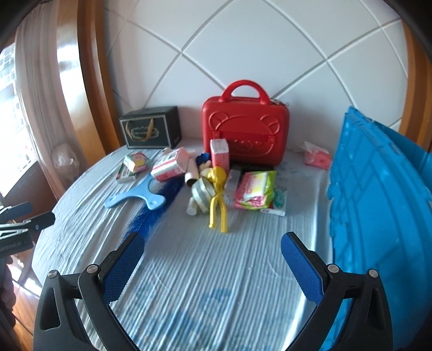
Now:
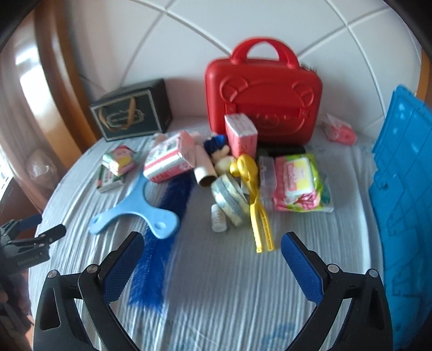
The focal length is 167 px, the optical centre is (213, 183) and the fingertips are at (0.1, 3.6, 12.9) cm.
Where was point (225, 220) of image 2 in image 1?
[196, 208]
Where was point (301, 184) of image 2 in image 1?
[255, 189]
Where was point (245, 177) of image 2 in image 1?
[214, 180]
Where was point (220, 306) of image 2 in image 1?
[178, 262]
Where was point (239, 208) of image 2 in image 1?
[206, 201]
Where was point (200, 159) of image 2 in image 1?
[190, 168]
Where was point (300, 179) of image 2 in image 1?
[256, 186]
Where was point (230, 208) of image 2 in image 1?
[200, 199]
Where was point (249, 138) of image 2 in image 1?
[221, 155]
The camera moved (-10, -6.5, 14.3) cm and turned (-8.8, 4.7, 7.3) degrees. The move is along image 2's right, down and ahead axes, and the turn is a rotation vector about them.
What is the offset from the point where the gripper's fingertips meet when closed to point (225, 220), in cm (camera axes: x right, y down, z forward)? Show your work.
Match in image 1: (196, 208)
Lens distortion: small
Corrected for the turn = (196, 208) rotated by (8.8, -4.7, -7.3) degrees = (184, 185)
Parallax in x = 184 - 225 = -41 px
Pixels from centre = 184 - 213 = -29 px
Depth = (focal length * move right - pixels from centre * move ahead) / parallax = (167 * (-10) - (-29) * 14.3) / (-41) = (-1670 - (-414.7)) / (-41) = -1255.3 / (-41) = 30.6 cm
Right of the camera = (x - centre x) * depth / focal length = (225 - 213) * 30.6 / 167 = 2.2 cm
Down from the camera = (y - centre y) * depth / focal length = (220 - 183) * 30.6 / 167 = 6.8 cm
Offset = (right, down, depth) - fingertips = (2.2, 6.8, 30.6) - (0.1, 3.6, 12.9) = (2.1, 3.2, 17.7) cm
Would the fingertips close on that exact spot? no
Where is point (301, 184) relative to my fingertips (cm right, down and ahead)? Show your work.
Match in image 1: (255, 189)
Lens distortion: too large to triangulate
Estimated depth: about 29.7 cm
Right of the camera: about 17.3 cm
Down from the camera: about 0.1 cm
Offset = (right, down, depth) - fingertips = (17.3, 0.1, 29.7) - (0.1, 3.6, 12.9) = (17.2, -3.5, 16.8) cm
Would the fingertips close on that exact spot? no
